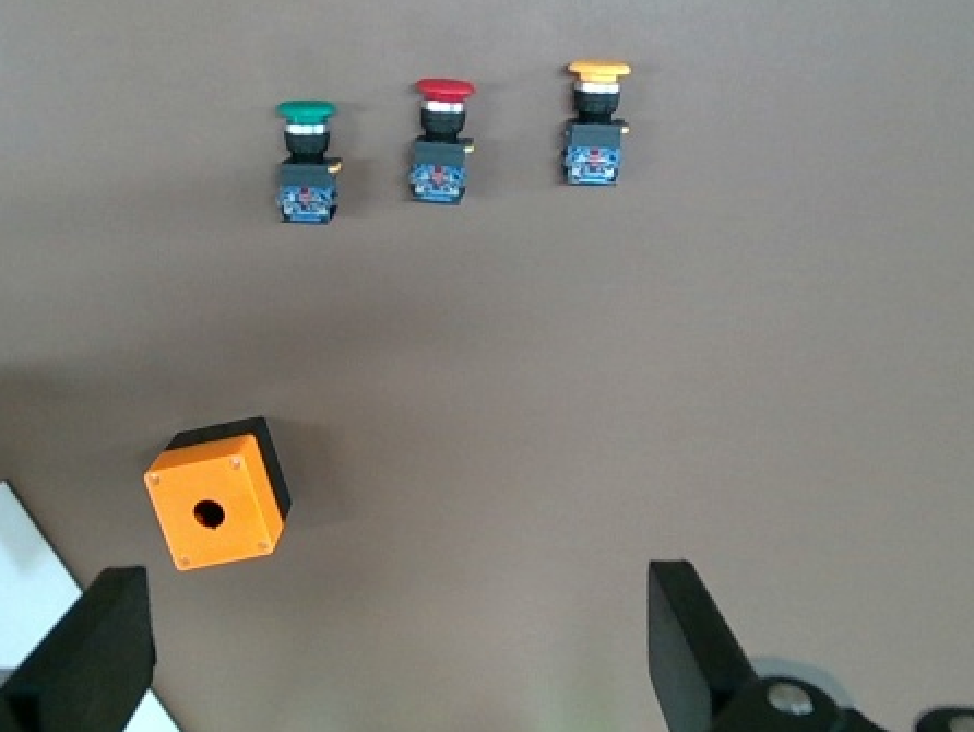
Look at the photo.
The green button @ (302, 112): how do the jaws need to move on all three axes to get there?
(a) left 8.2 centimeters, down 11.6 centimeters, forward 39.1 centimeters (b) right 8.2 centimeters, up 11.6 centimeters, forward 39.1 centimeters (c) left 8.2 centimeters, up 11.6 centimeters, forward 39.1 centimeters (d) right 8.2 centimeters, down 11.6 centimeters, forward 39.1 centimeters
(c)
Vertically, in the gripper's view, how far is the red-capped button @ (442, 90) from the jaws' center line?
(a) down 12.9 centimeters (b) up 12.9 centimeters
(b)
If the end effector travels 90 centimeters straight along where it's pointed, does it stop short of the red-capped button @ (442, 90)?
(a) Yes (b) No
(b)
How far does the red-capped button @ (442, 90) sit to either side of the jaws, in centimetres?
right 0.7 centimeters
